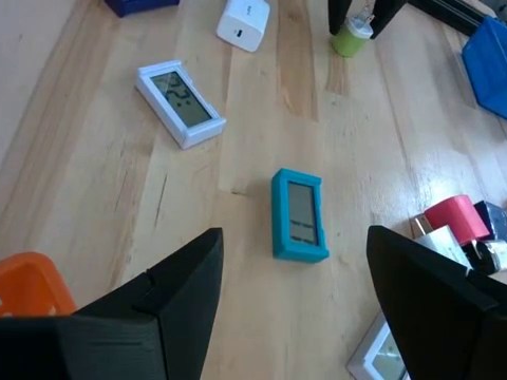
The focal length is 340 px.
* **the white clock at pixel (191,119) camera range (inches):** 9.3
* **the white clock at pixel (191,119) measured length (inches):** 2.5
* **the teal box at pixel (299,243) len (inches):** 2.5
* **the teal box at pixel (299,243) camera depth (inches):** 9.1
